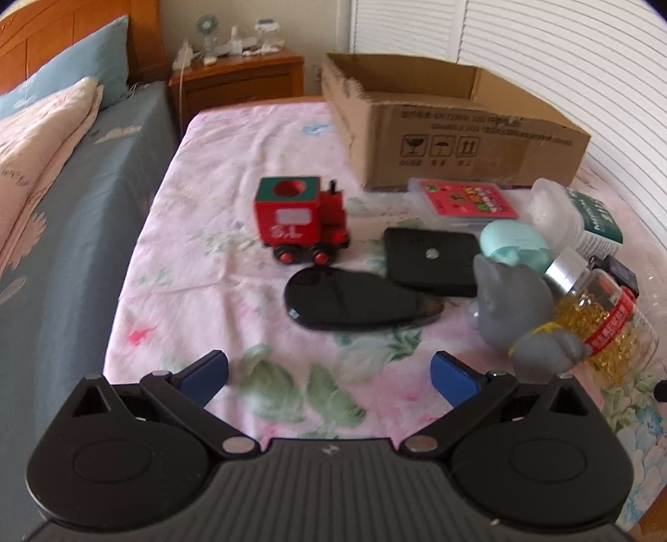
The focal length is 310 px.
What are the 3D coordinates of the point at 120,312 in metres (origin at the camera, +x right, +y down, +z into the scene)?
(-0.135, 0.021, 0.167)

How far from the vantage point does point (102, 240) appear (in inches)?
13.73

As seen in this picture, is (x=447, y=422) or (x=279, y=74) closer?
(x=447, y=422)

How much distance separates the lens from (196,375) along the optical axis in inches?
4.24

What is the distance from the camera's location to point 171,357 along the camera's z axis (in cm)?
15.0

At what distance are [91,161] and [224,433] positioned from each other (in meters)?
0.70

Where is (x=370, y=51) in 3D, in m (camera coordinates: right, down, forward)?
(0.173, -0.972, 1.057)

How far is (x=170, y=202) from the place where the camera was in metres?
0.23

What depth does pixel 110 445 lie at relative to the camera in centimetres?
4.9

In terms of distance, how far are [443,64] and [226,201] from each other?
1.256ft

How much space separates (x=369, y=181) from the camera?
231 mm

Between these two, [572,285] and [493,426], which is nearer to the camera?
[493,426]

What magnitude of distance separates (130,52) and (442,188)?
1245 millimetres

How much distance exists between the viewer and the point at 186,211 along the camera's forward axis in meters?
0.22

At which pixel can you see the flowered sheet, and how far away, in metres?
(232, 266), 0.189 metres

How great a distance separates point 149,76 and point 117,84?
0.19 m

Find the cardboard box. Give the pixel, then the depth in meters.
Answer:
[458,137], 0.207 meters

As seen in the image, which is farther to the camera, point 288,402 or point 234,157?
point 234,157

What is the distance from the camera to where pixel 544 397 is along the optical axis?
70 millimetres
